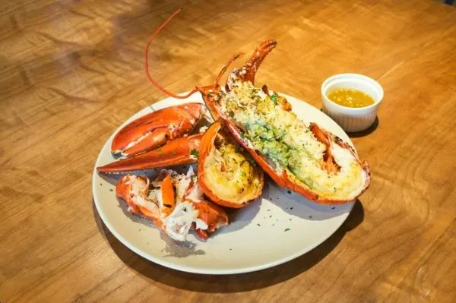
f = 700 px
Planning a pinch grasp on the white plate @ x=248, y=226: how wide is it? My estimate is 9.2 inches.
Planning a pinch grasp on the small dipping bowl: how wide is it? My estimate is 2.8 inches.
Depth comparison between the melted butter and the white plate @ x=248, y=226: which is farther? The melted butter is the farther one.
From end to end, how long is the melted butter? around 2.2 inches
